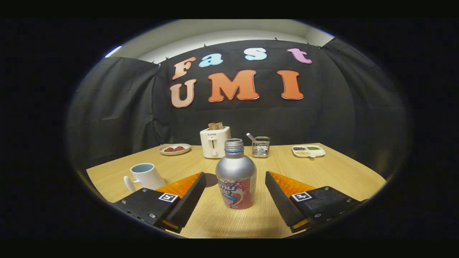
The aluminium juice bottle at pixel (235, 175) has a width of 69 millimeters.
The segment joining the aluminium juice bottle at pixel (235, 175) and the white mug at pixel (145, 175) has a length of 211 millimeters.
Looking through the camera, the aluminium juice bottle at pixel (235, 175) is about 175 millimeters away.
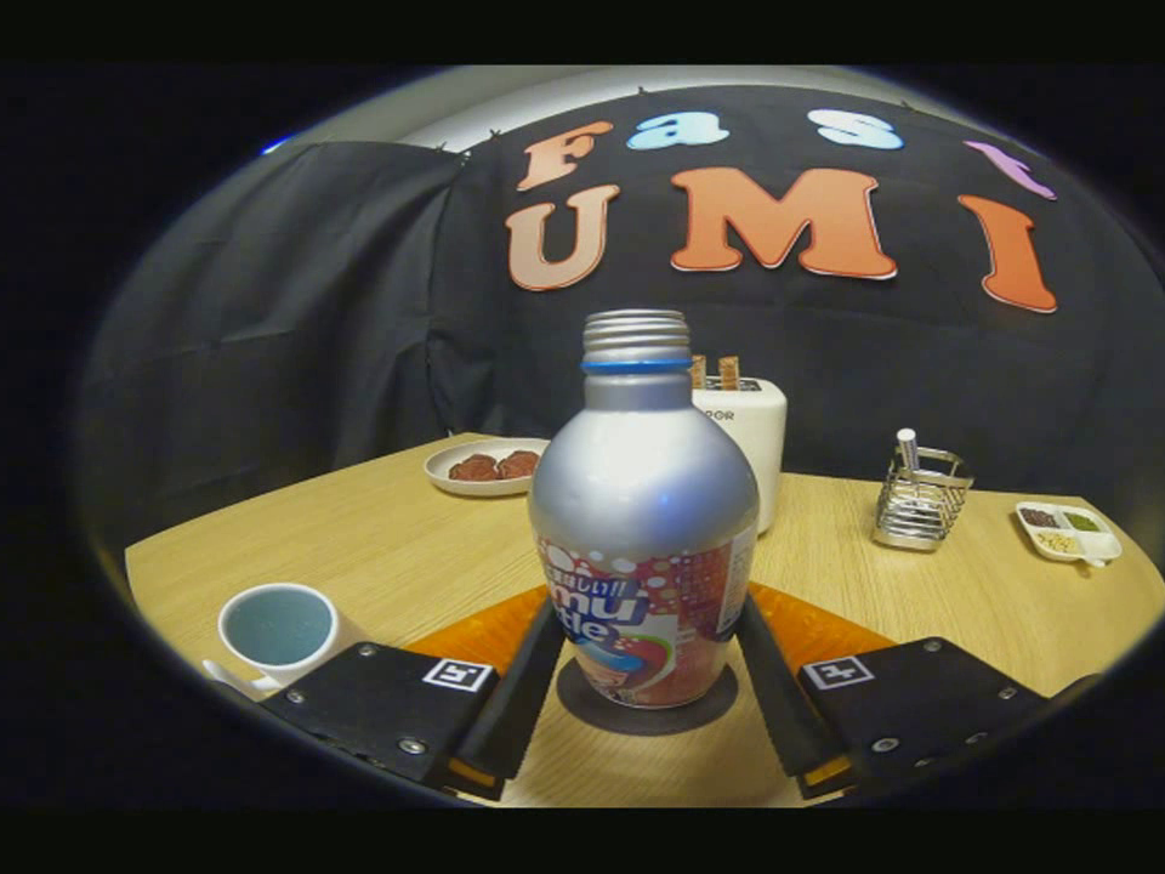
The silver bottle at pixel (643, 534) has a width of 62 millimeters.
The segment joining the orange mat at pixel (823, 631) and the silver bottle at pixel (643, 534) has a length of 68 millimeters.
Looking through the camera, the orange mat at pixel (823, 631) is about 100 millimeters away.
